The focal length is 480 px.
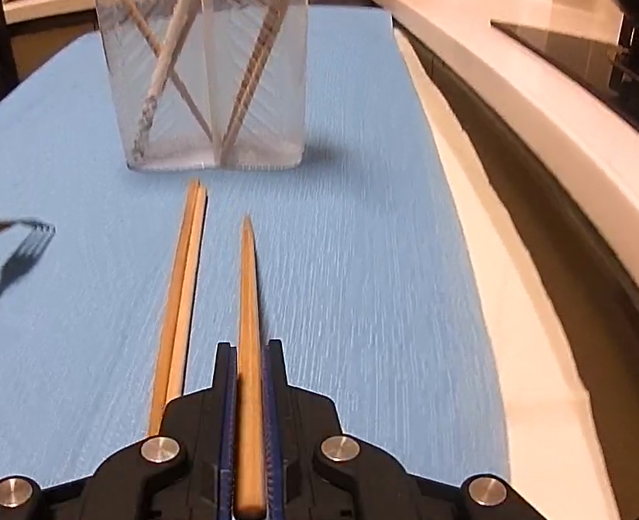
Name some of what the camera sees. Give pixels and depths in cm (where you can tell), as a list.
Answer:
- white counter [596, 168]: 28.2 cm
- clear two-part holder [205, 67]
- single wooden chopstick [248, 323]

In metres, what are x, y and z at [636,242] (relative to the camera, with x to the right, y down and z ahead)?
(0.196, -0.009, 0.245)

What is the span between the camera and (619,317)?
0.253 meters

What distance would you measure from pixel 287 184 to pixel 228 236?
0.072 m

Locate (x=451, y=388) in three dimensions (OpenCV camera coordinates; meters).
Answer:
(0.063, 0.060, 0.214)

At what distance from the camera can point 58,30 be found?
84.0 cm

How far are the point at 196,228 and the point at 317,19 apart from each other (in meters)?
0.510

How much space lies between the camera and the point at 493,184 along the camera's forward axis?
0.366 m

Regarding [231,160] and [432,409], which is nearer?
[432,409]

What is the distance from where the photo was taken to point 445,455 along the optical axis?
18.6 centimetres

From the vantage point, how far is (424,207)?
324 millimetres

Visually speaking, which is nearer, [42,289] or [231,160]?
[42,289]

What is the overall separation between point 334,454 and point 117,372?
16.3 centimetres

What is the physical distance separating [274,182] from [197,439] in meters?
0.271

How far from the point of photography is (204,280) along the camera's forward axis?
260 mm

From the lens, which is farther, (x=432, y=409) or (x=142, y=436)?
(x=432, y=409)

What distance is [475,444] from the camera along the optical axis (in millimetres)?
191

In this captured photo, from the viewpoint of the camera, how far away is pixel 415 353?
22.9 cm
